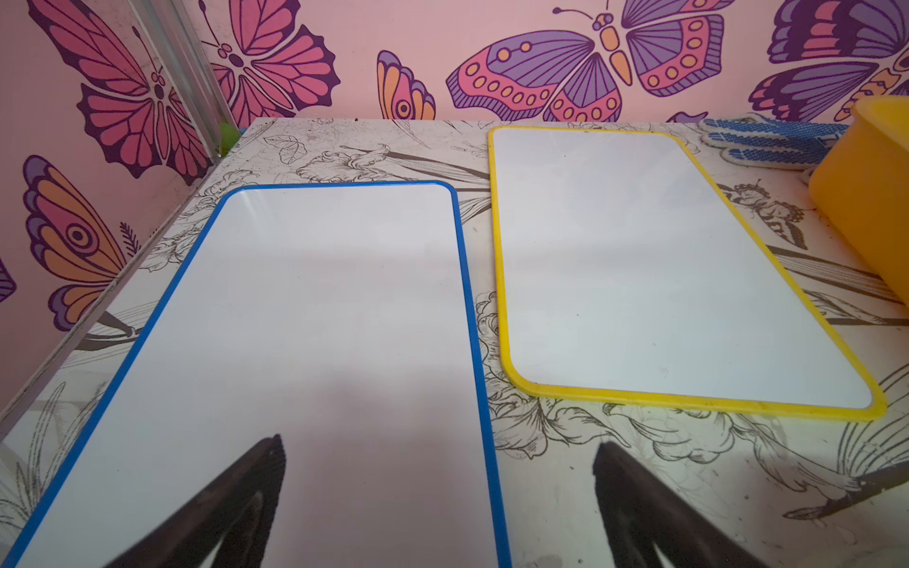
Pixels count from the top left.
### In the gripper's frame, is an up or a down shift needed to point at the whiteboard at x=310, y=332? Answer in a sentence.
To aim directly at the whiteboard at x=310, y=332, the end effector must shift, in its own frame, down.

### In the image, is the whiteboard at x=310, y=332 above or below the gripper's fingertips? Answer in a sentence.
The whiteboard at x=310, y=332 appears above the gripper's fingertips in the image.

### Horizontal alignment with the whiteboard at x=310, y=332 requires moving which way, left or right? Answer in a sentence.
From the hand's current position, the whiteboard at x=310, y=332 is to the left.

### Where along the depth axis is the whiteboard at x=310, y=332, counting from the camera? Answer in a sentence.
The whiteboard at x=310, y=332 lies at roughly 20.5 centimetres from the camera.

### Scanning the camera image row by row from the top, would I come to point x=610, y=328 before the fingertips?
Yes.

